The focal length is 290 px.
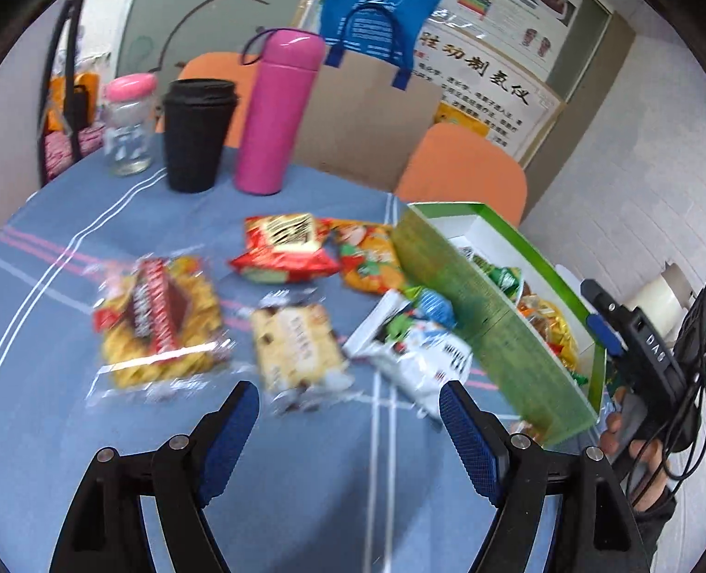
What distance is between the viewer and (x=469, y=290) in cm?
24.0

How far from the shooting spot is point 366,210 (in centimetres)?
36.7

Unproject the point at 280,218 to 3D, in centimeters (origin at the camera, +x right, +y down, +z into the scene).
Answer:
(-6.2, -5.9, 23.7)

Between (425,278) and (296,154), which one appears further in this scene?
(296,154)

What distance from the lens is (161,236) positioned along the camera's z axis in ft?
0.699

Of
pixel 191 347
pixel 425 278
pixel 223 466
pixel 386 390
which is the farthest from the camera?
pixel 425 278

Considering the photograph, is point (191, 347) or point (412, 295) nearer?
point (191, 347)

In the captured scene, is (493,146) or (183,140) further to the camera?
(493,146)

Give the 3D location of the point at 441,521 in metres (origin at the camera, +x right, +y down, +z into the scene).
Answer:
(0.060, 0.153, 0.134)

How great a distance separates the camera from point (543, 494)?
4.3 cm

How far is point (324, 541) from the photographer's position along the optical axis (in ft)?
0.355

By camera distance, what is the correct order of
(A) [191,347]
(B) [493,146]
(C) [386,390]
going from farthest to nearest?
(B) [493,146], (C) [386,390], (A) [191,347]

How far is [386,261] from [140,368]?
0.737ft

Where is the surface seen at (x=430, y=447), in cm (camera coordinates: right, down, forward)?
(5.5, 11.2, 17.3)

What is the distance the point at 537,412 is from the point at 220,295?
0.958 ft

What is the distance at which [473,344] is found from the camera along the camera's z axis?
24.8 cm

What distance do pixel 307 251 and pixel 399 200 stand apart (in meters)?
0.267

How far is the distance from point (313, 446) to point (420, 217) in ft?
0.699

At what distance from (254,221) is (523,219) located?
115.6 centimetres

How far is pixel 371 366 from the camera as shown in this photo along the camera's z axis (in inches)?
8.03

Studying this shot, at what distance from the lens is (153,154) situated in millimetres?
302

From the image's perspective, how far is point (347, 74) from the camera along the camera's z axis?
56.9cm

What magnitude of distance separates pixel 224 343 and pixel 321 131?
0.676m
